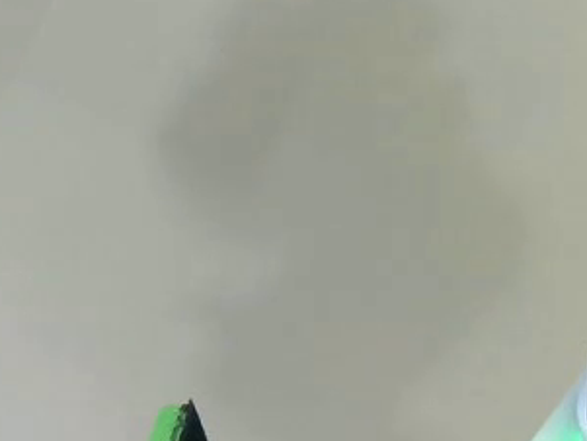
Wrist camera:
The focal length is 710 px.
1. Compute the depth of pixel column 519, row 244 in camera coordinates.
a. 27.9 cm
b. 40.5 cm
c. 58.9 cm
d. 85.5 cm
b
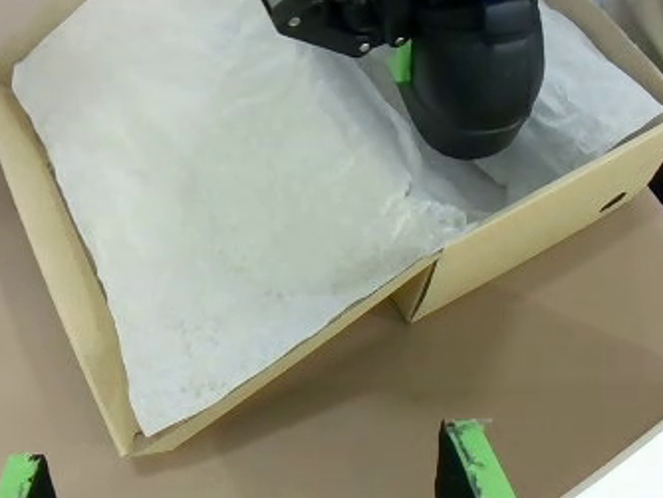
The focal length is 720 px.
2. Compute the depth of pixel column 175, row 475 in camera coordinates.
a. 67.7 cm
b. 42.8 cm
b
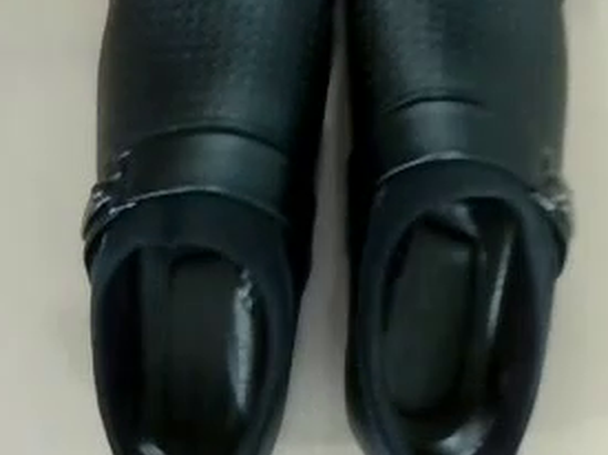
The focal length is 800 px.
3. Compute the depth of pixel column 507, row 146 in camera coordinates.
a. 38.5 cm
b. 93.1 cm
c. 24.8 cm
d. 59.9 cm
c
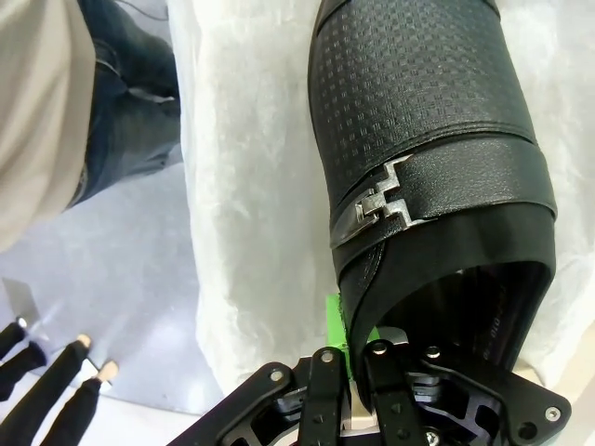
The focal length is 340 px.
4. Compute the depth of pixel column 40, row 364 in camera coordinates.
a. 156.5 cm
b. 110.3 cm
a
